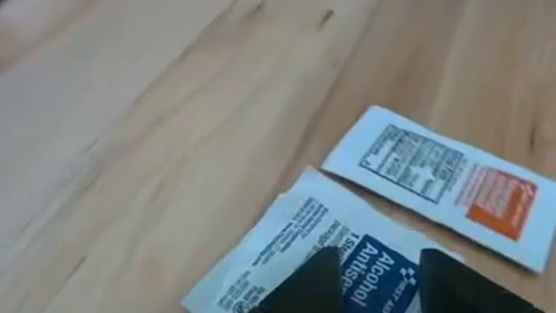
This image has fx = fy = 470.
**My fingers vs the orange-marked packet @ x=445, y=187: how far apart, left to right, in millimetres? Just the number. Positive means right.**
19

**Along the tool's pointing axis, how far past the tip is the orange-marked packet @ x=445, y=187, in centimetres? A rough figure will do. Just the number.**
2

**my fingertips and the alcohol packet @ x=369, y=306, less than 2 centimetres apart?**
Yep

